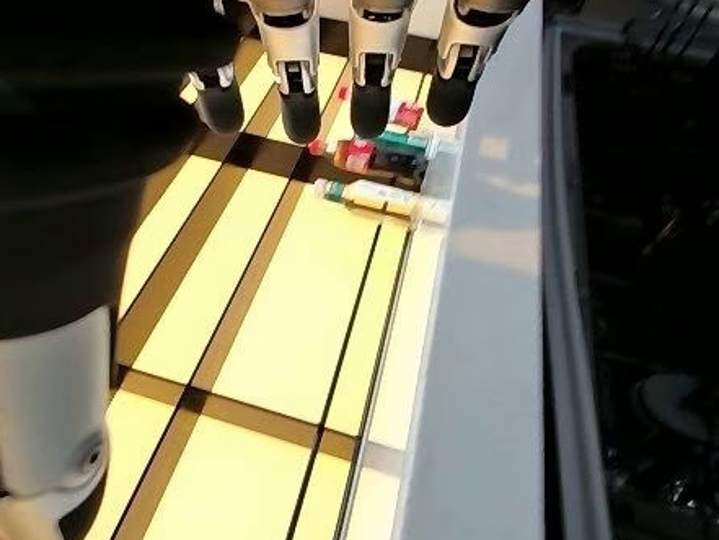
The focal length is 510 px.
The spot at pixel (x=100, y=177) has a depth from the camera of 5.7 cm.
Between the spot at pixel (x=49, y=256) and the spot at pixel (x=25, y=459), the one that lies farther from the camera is the spot at pixel (x=25, y=459).
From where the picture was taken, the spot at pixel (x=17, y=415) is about 7.8 cm away.
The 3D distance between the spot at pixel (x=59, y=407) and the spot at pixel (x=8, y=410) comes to 0.7 cm.
